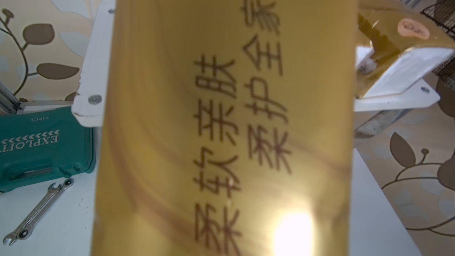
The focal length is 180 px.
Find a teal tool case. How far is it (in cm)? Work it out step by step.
Location: (29, 149)
Endpoints: (20, 115), (29, 184)
Size in the image = √((29 − 20)² + (184 − 115)²) = 70 px
Physical size ≈ 18.1 cm
Depth = focal length × physical size / size in the image = 180 × 18.1 / 70 = 46.5 cm
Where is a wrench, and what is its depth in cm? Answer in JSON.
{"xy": [27, 230], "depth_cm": 39.1}
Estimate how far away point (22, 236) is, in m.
0.388
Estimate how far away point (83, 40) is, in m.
0.459
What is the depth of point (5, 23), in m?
0.403
